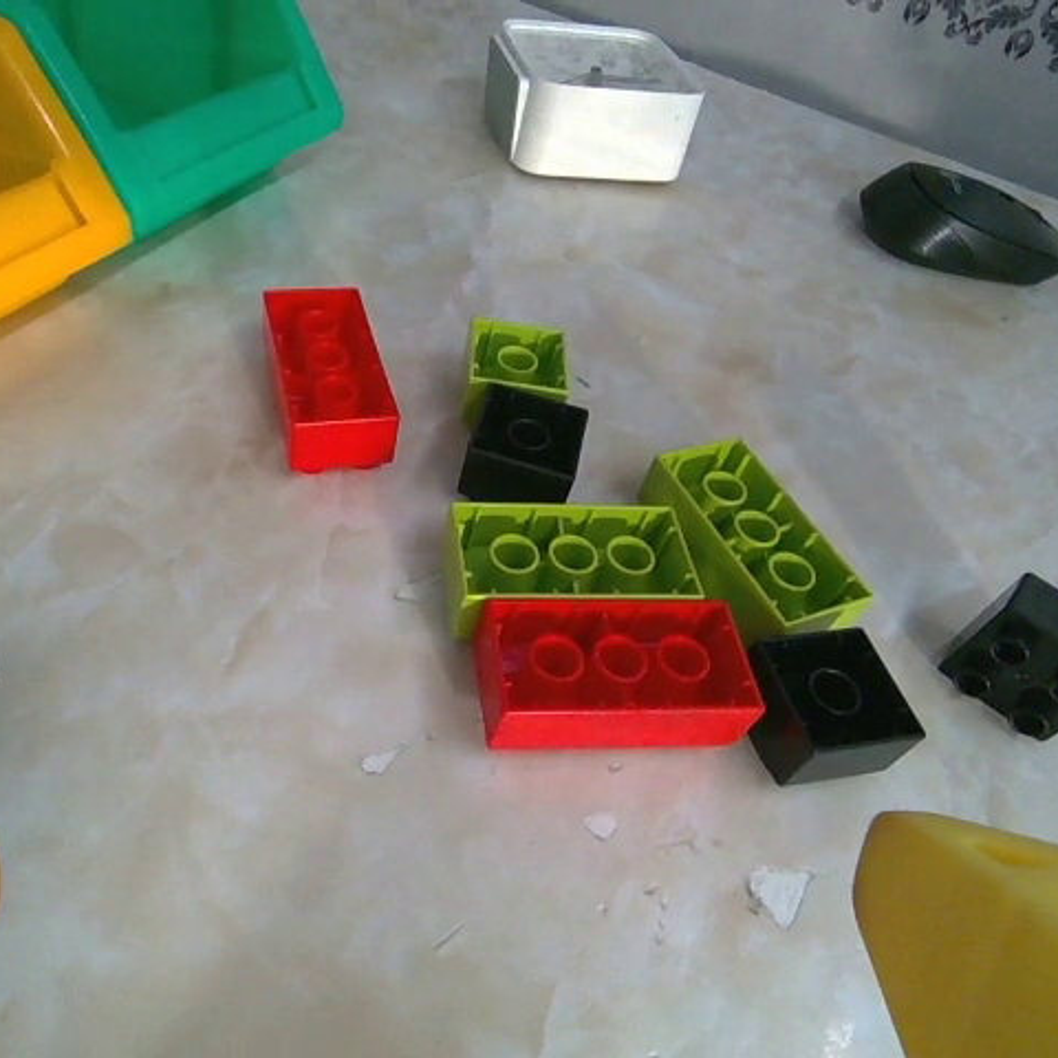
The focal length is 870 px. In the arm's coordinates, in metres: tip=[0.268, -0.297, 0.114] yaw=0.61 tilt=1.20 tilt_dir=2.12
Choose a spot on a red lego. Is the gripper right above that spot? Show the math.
Red lego: pixel (620, 673)
Going straight down, the gripper lands: below the image
Gap right in the image ≈ 0.061 m
Gap up in the image ≈ 0.082 m
Image right, in the arm's axes = (cos(yaw), sin(yaw)) = (cos(0.61), sin(0.61)) = (0.820, 0.573)
Image up, in the arm's axes = (-sin(yaw), cos(yaw)) = (-0.573, 0.820)
Move = gap right × image right + gap up × image up = 0.061 × (0.820, 0.573) + 0.082 × (-0.573, 0.820) = (0.003, 0.102) m
Target = tip + move = (0.268, -0.297) + (0.003, 0.102) = (0.271, -0.195) m
Length of the move = √(0.003² + 0.102²) = 0.102 m
Lined up (within 0.02 m)? 0.102 ≥ 0.02, so no
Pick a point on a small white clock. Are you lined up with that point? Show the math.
Small white clock: pixel (591, 100)
Going straight down, the gripper lands: below the image
Gap right in the image ≈ 0.080 m
Gap up in the image ≈ 0.357 m
Image right, in the arm's axes = (cos(yaw), sin(yaw)) = (cos(0.61), sin(0.61)) = (0.820, 0.573)
Image up, in the arm's axes = (-sin(yaw), cos(yaw)) = (-0.573, 0.820)
Move = gap right × image right + gap up × image up = 0.080 × (0.820, 0.573) + 0.357 × (-0.573, 0.820) = (-0.139, 0.339) m
Target = tip + move = (0.268, -0.297) + (-0.139, 0.339) = (0.129, 0.042) m
Length of the move = √((-0.139)² + 0.339²) = 0.366 m
Lined up (within 0.02 m)? 0.366 ≥ 0.02, so no
